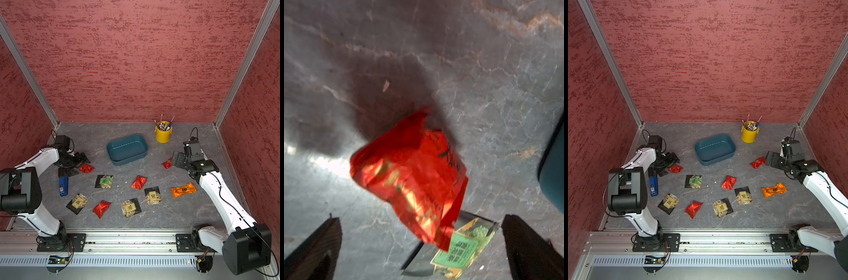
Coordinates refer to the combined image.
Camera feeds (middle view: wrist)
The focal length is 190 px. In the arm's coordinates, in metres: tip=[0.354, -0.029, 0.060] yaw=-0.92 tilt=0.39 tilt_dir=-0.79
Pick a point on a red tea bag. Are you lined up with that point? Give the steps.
Red tea bag: at (411, 173)
Spot straight below the gripper: (419, 216)
Error right in the picture ≈ -0.002 m
Error up in the picture ≈ 0.024 m
Picture right, in the arm's axes = (cos(yaw), sin(yaw)) = (cos(-0.92), sin(-0.92)) = (0.606, -0.796)
Picture up, in the arm's axes = (-sin(yaw), cos(yaw)) = (0.796, 0.606)
Move = error right × picture right + error up × picture up = -0.002 × (0.606, -0.796) + 0.024 × (0.796, 0.606) = (0.018, 0.016) m
Goal = tip + move = (0.354, -0.029) + (0.018, 0.016) = (0.372, -0.013) m
Distance to move = √(0.018² + 0.016²) = 0.024 m
Lined up (within 0.02 m)? 0.024 ≥ 0.02, so no
